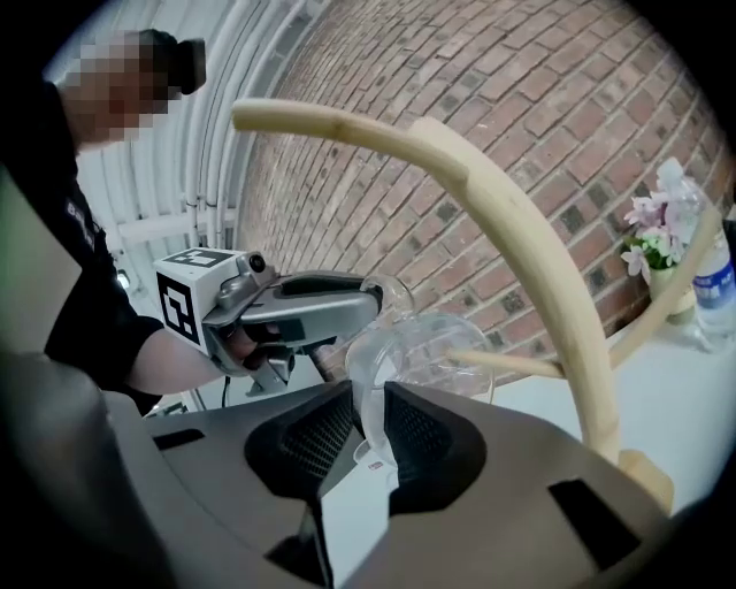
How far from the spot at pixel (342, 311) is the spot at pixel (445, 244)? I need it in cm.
approximately 32.4 cm
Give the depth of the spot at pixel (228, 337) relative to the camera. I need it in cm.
approximately 11.8 cm
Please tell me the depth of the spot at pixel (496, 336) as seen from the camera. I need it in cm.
approximately 32.9 cm
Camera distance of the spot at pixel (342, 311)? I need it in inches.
approximately 4.8 in
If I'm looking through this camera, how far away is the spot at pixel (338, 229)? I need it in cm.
approximately 54.7 cm
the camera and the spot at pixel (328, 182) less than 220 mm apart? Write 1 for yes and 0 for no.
0
